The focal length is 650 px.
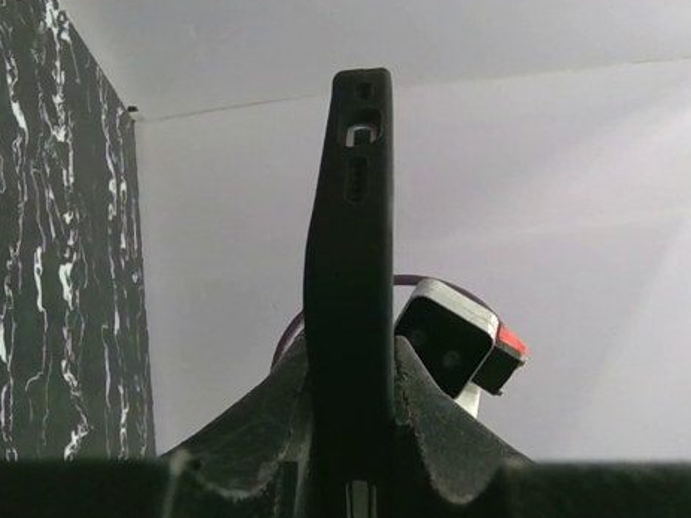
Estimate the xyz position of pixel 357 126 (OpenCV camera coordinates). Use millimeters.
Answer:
(2, -24, 119)

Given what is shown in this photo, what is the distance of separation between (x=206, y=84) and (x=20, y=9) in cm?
33.1

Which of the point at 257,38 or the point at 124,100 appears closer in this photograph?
the point at 257,38

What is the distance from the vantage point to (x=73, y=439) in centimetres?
51.9

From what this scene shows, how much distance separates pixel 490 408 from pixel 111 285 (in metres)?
0.464

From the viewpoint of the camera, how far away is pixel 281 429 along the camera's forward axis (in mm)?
89

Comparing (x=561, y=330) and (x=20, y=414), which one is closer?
(x=20, y=414)

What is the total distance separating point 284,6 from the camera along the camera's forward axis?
29.18 inches

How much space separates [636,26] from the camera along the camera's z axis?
2.794ft

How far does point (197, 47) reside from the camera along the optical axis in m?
0.789

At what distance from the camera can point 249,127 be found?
91.3 centimetres

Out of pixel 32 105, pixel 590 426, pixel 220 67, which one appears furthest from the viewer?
pixel 220 67

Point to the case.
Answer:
(349,281)

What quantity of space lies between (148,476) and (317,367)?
0.200 feet

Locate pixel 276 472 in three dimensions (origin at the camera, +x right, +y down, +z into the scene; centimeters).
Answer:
(-0.7, 2.3, 6.9)

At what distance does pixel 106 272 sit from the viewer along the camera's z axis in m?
0.666

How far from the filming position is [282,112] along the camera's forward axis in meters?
0.919

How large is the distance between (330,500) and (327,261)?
0.038 metres
